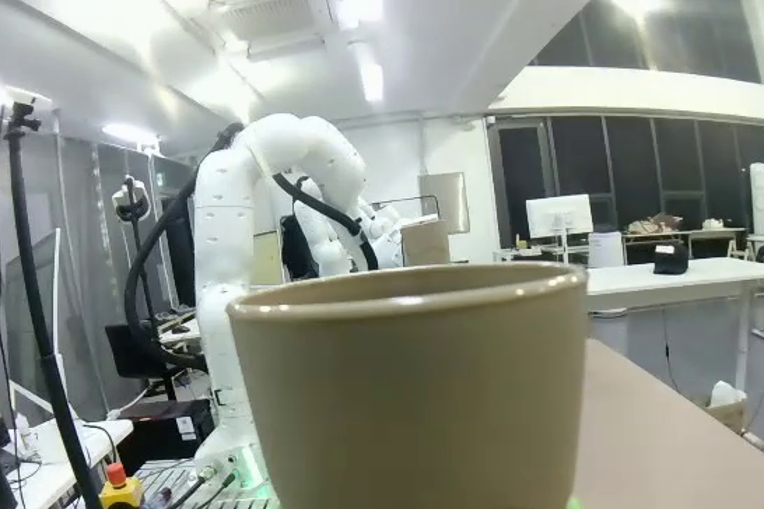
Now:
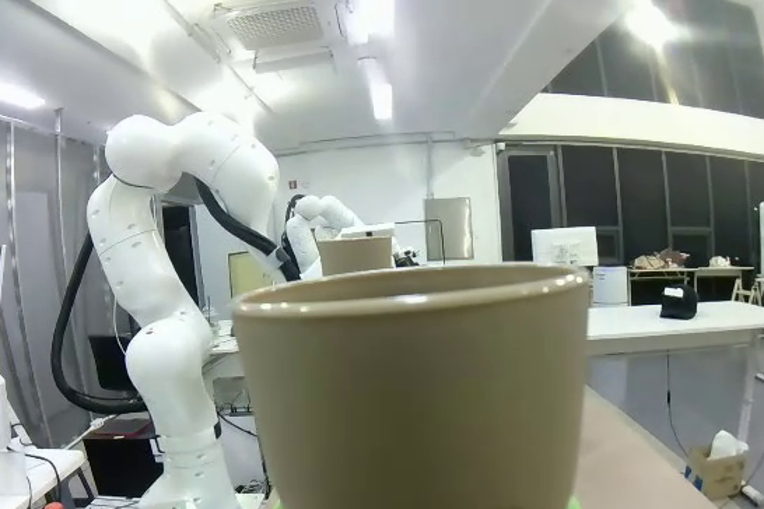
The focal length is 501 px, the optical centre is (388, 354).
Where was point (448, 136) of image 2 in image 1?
[439, 113]
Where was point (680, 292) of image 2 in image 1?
[671, 249]
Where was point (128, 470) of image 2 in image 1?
[155, 450]
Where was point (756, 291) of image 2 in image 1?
[750, 251]
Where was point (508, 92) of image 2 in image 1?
[496, 68]
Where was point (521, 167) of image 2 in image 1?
[512, 139]
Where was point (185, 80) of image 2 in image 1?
[182, 74]
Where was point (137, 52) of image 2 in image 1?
[137, 50]
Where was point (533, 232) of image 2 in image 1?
[528, 202]
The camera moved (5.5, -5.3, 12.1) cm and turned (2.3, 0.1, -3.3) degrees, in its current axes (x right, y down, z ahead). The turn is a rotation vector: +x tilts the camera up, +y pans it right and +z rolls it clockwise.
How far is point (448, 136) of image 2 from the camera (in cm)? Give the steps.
Same point in image 1: (439, 113)
Lens distortion: too large to triangulate
Estimated depth ≈ 540.1 cm
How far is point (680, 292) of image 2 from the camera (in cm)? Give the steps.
Same point in image 1: (671, 249)
Lens distortion: too large to triangulate
Estimated depth ≈ 168.0 cm
